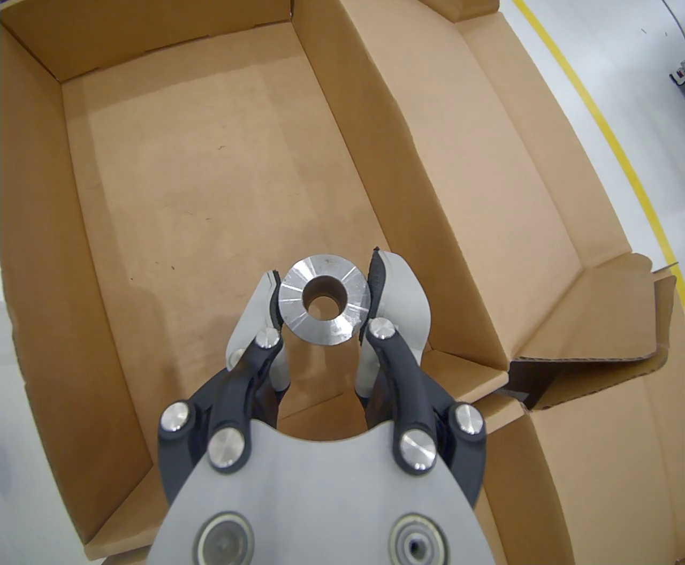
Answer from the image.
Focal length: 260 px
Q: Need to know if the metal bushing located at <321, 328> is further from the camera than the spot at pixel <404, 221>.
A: no
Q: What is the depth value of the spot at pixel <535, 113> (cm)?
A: It's about 25.5 centimetres away.
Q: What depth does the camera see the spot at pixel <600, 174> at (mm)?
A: I'd estimate 1048 millimetres.
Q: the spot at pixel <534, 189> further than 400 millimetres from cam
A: no
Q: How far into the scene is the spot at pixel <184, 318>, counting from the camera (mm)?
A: 171 millimetres, roughly.
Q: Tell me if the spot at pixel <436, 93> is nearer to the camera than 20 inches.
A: yes
